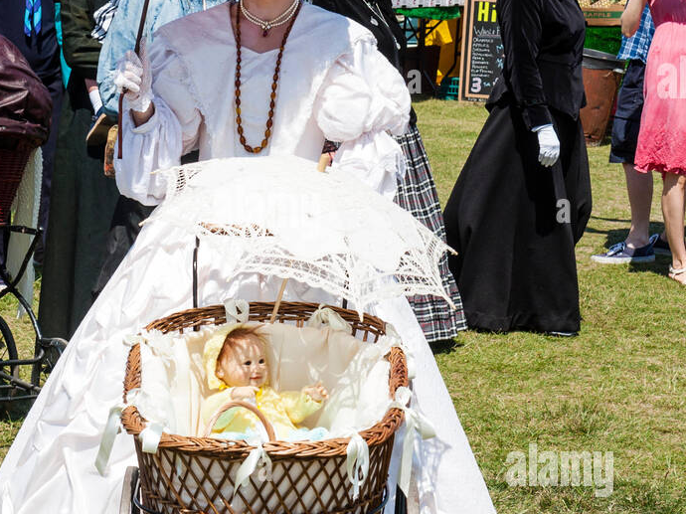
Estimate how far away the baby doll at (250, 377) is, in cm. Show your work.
Edge pixels: (205, 399), (326, 399)
True size ≈ 28.7 cm
Apparent size = 326 - 205 = 121 px
Focal length ≈ 1520 px
Depth = focal length × true size / apparent size = 1520 × 28.7 / 121 = 360.5 cm
